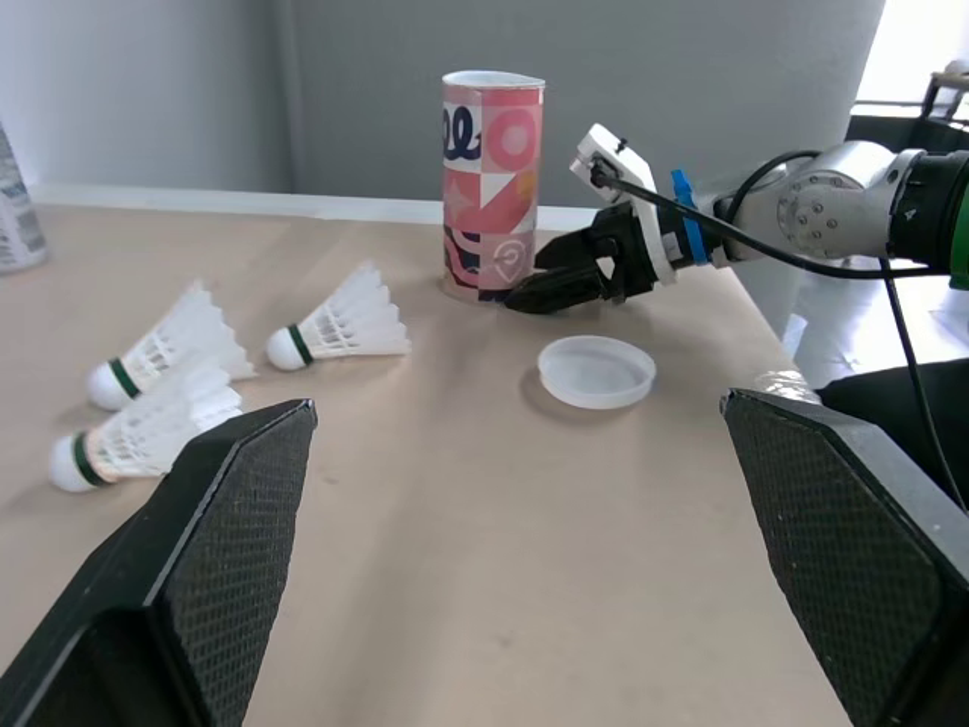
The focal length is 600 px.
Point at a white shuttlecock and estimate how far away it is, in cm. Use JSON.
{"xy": [358, 321], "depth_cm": 37.3}
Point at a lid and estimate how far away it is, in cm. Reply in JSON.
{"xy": [591, 371], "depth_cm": 35.7}
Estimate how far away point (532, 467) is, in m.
0.284
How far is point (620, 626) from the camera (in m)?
0.210
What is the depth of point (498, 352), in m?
0.380
